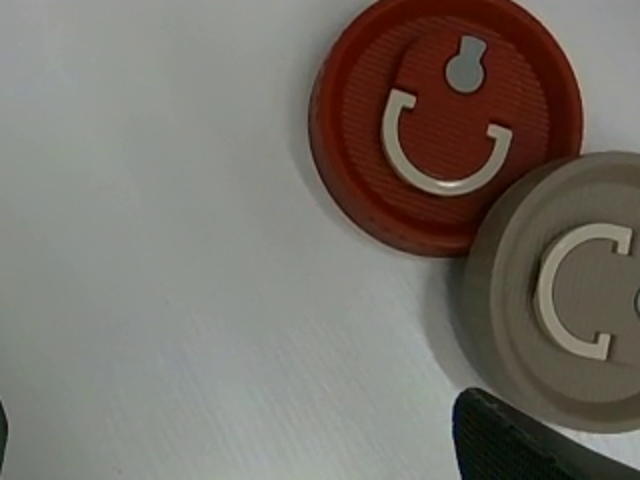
Q: Someone sees this photo reflected in a mirror. Which half, right or left, should they look at to find the red lid at pixel 449,93?
A: Left.
Q: After turning the image a quarter turn clockwise, would the taupe lid at pixel 599,277 sit above or below the red lid at pixel 449,93?
A: Below.
Q: Suppose the image is a map with north at the bottom. Is the red lid at pixel 449,93 north of the taupe lid at pixel 599,277?
A: No.
